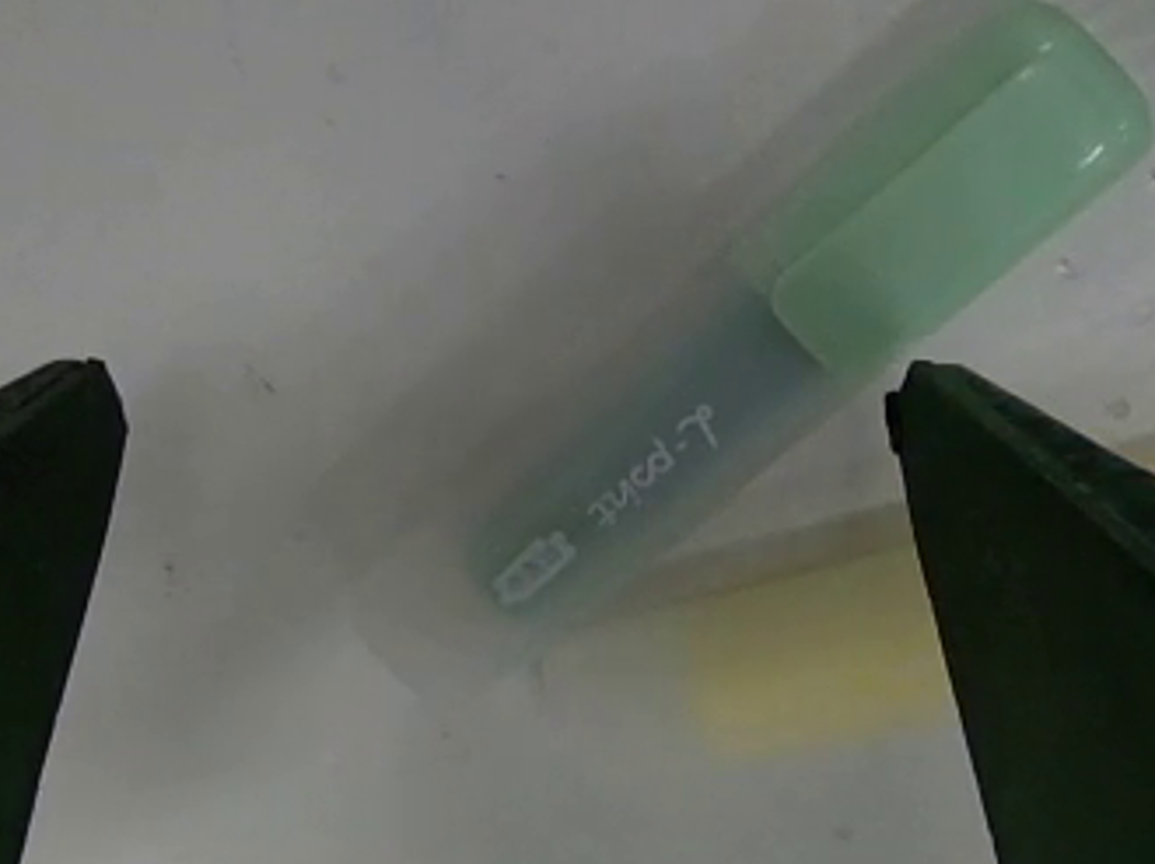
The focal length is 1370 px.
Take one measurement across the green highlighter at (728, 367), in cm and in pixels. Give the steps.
Real size ≈ 10.0 cm
Edges: (473, 587), (1100, 50)
Apparent size = sqrt((1100 - 473)^2 + (587 - 50)^2) = 826 px
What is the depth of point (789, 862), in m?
0.196
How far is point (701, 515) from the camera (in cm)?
17.5
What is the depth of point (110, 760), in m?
0.210
